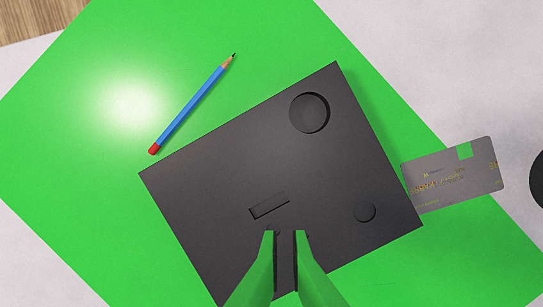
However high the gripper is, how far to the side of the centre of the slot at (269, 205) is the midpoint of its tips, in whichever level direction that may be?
about 1.6 cm

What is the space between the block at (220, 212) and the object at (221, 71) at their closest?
about 1.0 cm

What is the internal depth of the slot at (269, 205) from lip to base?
about 0.5 cm

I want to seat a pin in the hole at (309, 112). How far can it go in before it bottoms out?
about 2.3 cm

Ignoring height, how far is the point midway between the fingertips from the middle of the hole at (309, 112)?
about 7.1 cm

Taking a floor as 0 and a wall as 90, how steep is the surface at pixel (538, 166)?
about 84 deg

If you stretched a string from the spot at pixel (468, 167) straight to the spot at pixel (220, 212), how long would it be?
about 23.4 cm

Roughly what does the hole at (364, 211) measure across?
about 1.9 cm

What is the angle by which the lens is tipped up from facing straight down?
about 6 deg

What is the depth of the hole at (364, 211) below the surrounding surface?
about 0.4 cm

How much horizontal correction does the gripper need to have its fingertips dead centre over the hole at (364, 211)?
about 6.9 cm

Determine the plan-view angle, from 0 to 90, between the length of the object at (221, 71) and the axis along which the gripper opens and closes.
about 47 deg

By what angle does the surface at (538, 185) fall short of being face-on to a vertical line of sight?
about 85 deg

